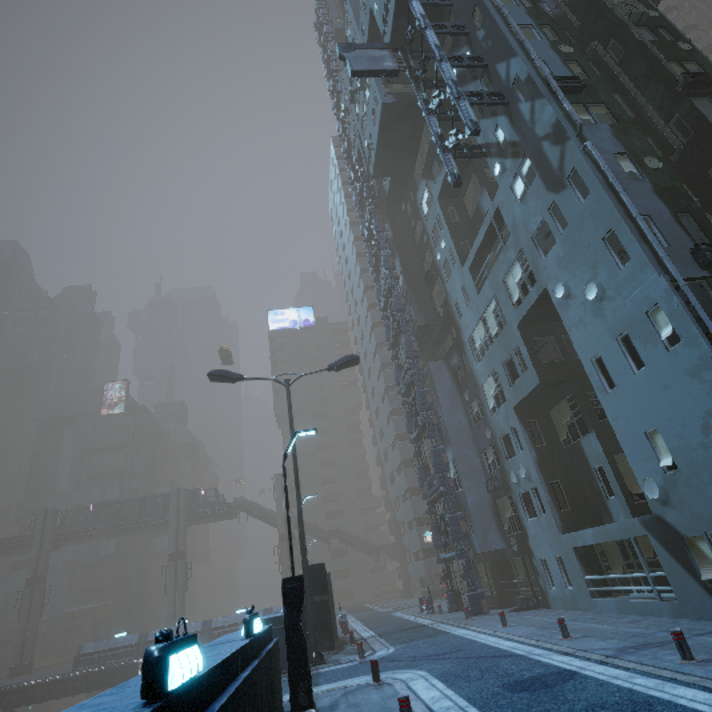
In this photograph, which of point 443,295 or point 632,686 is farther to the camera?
point 443,295

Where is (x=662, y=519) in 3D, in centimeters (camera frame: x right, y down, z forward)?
(943, 501, 1308)

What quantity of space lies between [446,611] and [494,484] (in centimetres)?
1070

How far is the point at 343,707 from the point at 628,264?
1478 cm

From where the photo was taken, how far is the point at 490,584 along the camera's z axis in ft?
88.4

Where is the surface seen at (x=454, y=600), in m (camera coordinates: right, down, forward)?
(6.12, 15.16, 26.61)

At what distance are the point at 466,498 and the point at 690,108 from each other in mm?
21164

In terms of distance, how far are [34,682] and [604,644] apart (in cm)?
5492

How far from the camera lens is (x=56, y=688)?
40.1 metres

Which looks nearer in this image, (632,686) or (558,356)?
(632,686)

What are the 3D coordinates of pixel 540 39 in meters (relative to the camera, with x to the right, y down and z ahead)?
(8.19, -14.01, 18.59)

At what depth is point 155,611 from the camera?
226 feet

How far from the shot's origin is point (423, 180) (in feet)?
100

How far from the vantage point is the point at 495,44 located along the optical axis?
19.2 m

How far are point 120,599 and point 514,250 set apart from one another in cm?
7443

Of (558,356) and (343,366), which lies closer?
(558,356)

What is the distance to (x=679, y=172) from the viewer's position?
17.1 meters

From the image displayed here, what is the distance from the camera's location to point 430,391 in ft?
98.7

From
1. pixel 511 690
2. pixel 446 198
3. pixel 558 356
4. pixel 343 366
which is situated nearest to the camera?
pixel 511 690

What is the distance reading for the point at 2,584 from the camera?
6701 cm

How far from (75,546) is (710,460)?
78.2 metres

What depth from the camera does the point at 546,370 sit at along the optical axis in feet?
62.8

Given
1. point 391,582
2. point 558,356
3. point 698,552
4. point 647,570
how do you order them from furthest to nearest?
point 391,582 > point 558,356 > point 647,570 > point 698,552
